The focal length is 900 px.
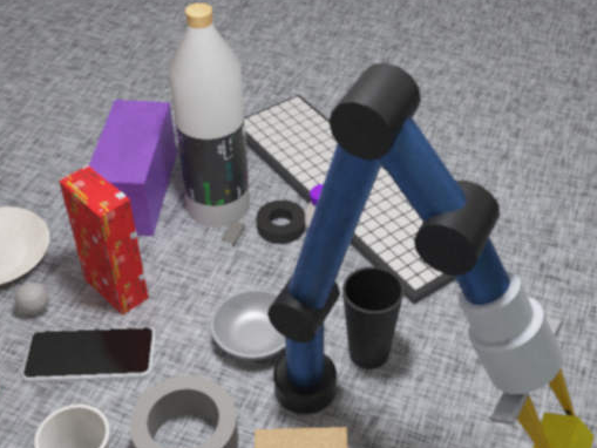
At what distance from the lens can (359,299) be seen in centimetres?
104.1

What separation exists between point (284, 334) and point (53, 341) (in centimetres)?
31.7

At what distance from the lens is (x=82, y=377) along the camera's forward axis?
3.434 ft

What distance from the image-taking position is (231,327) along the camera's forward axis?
1.096 m

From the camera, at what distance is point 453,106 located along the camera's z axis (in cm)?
141.7

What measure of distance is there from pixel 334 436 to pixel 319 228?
0.724 ft

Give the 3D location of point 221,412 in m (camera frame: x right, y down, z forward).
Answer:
(-0.082, 0.200, 0.961)

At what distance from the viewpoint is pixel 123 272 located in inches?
42.44

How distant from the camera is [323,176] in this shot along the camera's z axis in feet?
4.182

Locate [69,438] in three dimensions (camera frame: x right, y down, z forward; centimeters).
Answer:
(-24.0, 22.4, 95.6)

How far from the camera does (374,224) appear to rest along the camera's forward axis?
1.204 meters

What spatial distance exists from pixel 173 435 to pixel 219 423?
7.6cm

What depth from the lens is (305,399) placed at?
0.989 meters

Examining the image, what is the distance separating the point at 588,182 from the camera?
1.284m

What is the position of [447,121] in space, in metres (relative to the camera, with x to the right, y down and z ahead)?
(0.232, -0.160, 1.389)
